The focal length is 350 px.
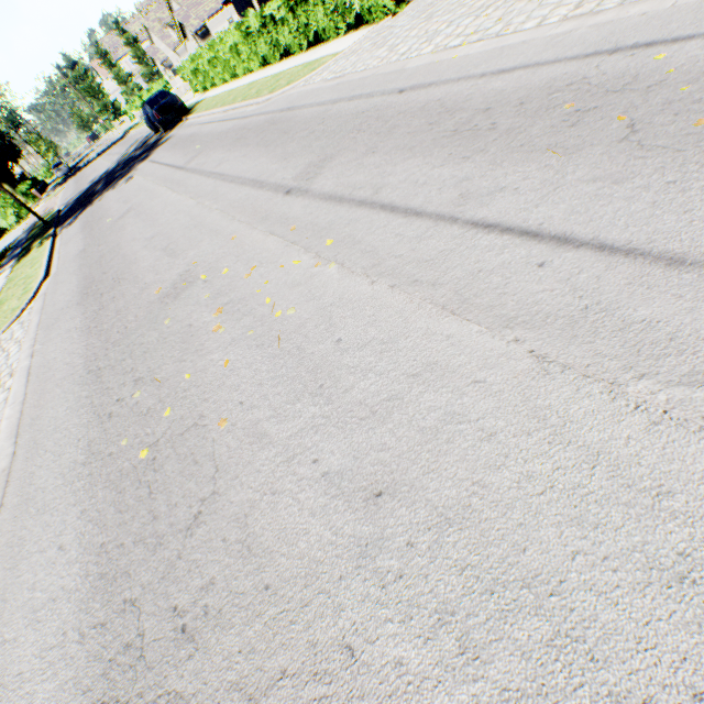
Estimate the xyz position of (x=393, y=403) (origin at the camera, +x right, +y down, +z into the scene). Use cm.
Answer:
(28, 34, 236)

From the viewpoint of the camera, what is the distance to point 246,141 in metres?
9.23

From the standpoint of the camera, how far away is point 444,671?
1.46 metres

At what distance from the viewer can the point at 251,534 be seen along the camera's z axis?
7.41 feet

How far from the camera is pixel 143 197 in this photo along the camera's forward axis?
1134cm

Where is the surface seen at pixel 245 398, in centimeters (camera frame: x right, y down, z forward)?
(-93, 41, 308)

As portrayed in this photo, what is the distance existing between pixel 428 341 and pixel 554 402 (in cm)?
91

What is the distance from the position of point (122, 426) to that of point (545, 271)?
4.20m

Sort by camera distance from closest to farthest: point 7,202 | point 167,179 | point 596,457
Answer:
point 596,457 < point 167,179 < point 7,202

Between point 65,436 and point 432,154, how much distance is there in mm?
5481

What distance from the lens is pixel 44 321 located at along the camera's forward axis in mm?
7621

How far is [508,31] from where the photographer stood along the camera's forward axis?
5.39 metres

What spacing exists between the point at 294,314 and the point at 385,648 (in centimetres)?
269

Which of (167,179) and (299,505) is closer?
(299,505)

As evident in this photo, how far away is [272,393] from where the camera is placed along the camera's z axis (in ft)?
9.73

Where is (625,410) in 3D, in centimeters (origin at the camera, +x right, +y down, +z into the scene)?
(134, 29, 173)

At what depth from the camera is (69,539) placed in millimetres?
3027

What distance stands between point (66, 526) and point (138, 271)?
5.03 metres

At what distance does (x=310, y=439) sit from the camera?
2.49m

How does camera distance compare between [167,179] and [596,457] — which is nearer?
[596,457]

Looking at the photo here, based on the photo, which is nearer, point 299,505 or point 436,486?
point 436,486

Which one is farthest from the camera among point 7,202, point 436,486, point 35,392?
point 7,202

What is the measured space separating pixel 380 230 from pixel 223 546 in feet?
10.3
